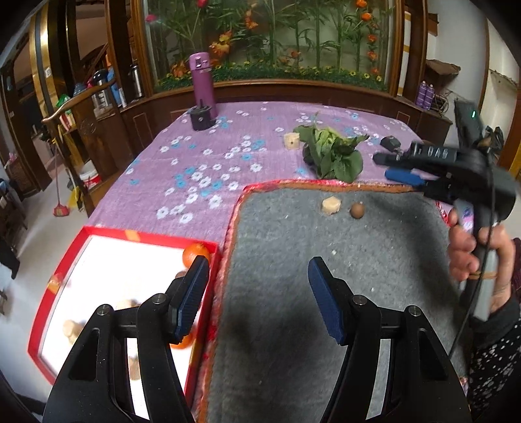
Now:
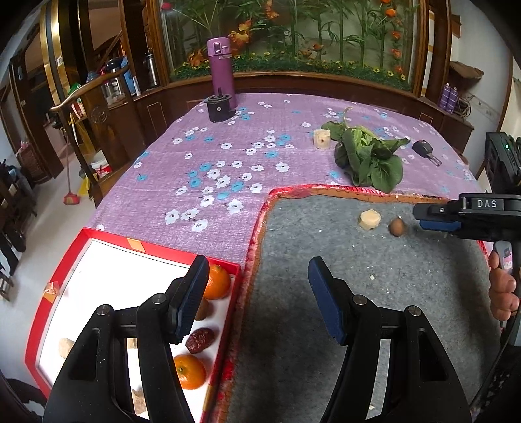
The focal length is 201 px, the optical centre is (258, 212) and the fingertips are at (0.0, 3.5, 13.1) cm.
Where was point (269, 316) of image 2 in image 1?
[243, 286]
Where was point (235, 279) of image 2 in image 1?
[214, 256]
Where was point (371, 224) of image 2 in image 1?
[332, 209]
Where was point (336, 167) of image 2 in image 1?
[304, 164]
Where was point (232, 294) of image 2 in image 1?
[213, 268]
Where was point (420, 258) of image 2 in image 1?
[382, 236]
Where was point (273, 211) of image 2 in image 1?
[246, 202]
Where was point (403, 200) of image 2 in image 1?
[365, 189]
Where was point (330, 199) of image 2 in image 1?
[295, 191]
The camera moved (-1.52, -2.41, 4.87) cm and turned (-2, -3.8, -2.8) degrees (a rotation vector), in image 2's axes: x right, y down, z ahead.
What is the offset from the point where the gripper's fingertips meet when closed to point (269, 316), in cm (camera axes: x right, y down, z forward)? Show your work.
Same point in image 1: (243, 286)
Lens distortion: too large to triangulate
Estimated depth ≈ 17.0 cm
Right of the camera ≈ 1.0 cm
Down from the camera ≈ 9.7 cm
From the fingertips = (right, down, depth) - fingertips = (1.0, 9.7, 17.0) - (0.0, 3.5, 13.1) = (1.0, 6.2, 3.9) cm
If I closed now, would that point be between the fingertips? no
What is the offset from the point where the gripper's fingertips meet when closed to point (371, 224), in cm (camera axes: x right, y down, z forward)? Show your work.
Same point in image 1: (332, 209)
Lens distortion: too large to triangulate
Estimated depth ≈ 22.1 cm
Right of the camera ≈ 14.1 cm
Down from the camera ≈ 1.5 cm
From the fingertips = (right, down, depth) - fingertips = (14.1, 1.5, 22.1) - (0.0, 3.5, 13.1) = (14.1, -2.0, 9.0) cm
If I closed now, would that point be between the fingertips? no
